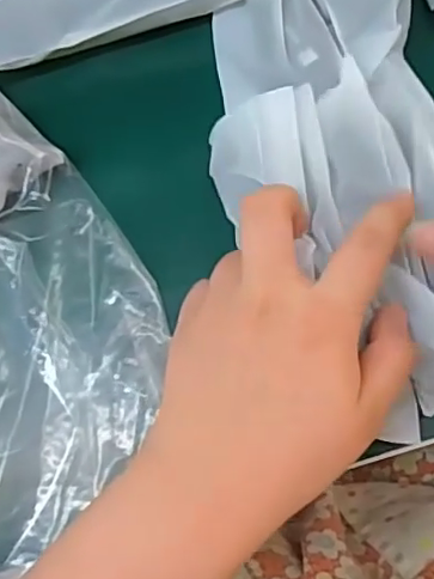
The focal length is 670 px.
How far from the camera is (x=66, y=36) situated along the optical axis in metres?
0.325

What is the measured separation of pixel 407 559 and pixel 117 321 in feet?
0.688

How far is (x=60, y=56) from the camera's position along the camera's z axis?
0.335 meters

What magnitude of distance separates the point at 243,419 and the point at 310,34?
0.589ft

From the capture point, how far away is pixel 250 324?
24.4cm

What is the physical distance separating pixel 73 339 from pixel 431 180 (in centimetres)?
17.6

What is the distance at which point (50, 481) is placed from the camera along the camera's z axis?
31.0cm

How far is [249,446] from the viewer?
0.772 feet

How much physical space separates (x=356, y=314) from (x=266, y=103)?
10.1cm

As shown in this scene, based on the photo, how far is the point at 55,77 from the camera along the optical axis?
1.138ft

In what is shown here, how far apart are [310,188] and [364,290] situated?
0.059 metres

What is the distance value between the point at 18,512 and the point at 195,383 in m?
0.120

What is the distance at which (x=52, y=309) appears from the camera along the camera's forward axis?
31.9cm

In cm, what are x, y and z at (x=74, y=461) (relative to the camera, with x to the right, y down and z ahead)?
(-6.5, 7.9, 31.2)

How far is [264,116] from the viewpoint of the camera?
28.4 cm

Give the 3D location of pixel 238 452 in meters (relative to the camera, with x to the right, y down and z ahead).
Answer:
(0.008, 0.057, 0.234)

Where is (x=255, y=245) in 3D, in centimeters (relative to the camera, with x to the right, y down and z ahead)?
(1.5, -1.7, 25.3)

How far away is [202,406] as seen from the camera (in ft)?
0.784
